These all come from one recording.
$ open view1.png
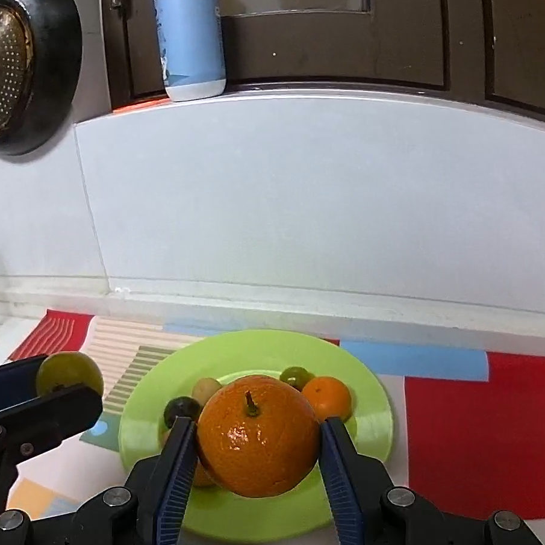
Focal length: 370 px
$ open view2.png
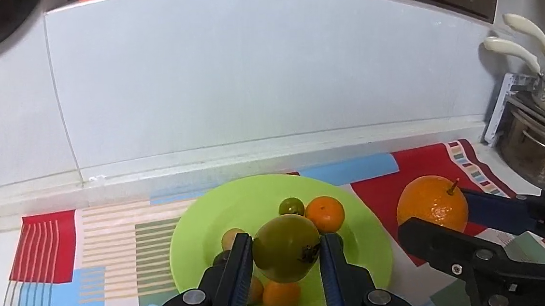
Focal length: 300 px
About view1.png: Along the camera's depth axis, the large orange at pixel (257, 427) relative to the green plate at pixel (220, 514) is closer.
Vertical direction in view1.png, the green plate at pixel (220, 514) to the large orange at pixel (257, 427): up.
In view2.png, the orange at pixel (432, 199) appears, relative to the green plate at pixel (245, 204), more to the right.
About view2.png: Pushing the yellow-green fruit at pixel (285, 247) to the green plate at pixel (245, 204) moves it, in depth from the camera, farther
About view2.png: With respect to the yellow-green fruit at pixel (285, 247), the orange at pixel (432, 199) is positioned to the right in the frame.
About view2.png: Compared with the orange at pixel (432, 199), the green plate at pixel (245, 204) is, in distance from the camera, farther.
